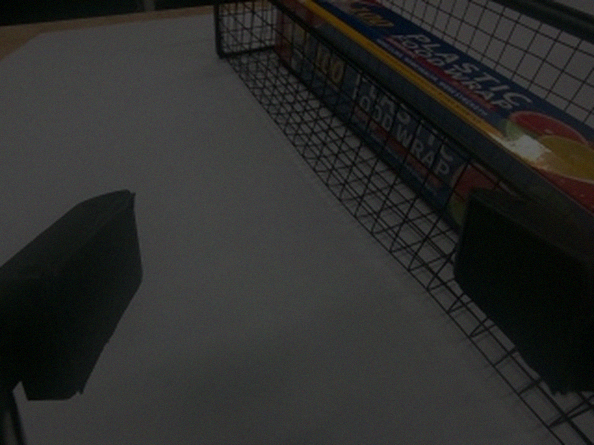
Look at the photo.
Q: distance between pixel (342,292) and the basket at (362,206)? 6.0 cm
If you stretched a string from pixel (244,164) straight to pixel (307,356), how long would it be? 12.8 cm
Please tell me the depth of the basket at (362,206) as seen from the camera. 23.0 cm
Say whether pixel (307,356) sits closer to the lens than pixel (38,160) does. yes
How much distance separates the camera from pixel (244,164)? 24.7 cm
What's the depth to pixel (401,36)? 24.6 cm
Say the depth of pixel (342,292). 19.0 cm
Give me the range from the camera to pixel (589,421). 15.8 cm
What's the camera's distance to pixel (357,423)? 14.9 cm
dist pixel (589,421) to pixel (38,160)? 29.7 cm
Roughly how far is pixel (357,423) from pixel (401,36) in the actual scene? 21.5 cm
